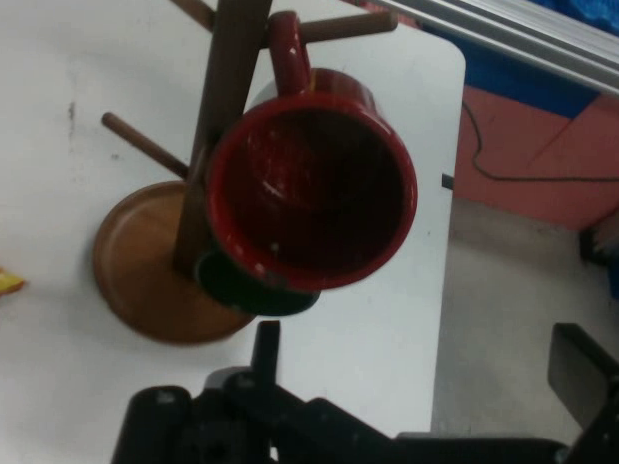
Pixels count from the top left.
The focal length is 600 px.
the red mug @ column 311, row 185 camera range (cm)	37.5
the green mug @ column 253, row 291 camera range (cm)	43.9
the surface at column 489, row 370 camera range (cm)	122.4
the surface at column 152, row 42 camera range (cm)	62.2
the surface at column 54, row 79 camera range (cm)	56.9
the surface at column 181, row 244 camera range (cm)	45.3
closer one (the surface at column 137, row 183, the surface at column 78, row 434)	surface at column 78, row 434
the surface at column 16, row 158 depth estimate (cm)	52.1
